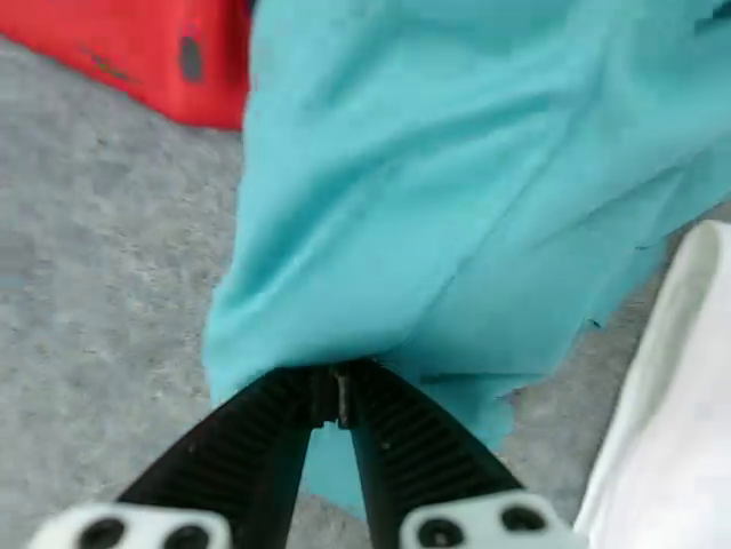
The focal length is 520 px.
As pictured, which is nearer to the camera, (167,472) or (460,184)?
(167,472)

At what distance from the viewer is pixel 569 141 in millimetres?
115

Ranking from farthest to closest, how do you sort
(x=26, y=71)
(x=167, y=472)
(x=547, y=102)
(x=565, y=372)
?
(x=565, y=372) → (x=26, y=71) → (x=547, y=102) → (x=167, y=472)

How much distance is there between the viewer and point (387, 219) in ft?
0.392

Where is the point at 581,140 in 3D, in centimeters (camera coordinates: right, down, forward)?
(5.0, -2.8, 11.4)

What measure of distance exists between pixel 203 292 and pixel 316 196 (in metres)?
0.057

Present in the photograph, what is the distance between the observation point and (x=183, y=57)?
0.124 metres

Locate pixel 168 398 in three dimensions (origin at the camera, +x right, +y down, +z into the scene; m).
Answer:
(-0.060, 0.042, 0.168)

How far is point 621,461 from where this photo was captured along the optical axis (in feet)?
0.568

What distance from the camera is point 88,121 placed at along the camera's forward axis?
141 millimetres

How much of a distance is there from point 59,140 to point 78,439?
9.8cm

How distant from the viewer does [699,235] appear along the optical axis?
0.147 metres

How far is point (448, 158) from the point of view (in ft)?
0.379

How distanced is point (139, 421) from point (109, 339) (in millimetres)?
30

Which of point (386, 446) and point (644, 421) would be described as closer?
point (386, 446)

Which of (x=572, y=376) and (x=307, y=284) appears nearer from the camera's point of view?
(x=307, y=284)

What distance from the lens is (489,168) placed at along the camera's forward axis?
0.116 meters

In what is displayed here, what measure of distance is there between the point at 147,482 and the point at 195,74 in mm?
91

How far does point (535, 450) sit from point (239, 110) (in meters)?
0.139

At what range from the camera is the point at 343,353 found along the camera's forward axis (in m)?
0.127

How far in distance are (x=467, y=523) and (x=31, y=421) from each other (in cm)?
15.9

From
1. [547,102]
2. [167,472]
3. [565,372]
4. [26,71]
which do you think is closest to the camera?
[167,472]

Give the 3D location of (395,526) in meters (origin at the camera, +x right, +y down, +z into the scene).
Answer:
(0.006, 0.038, 0.078)
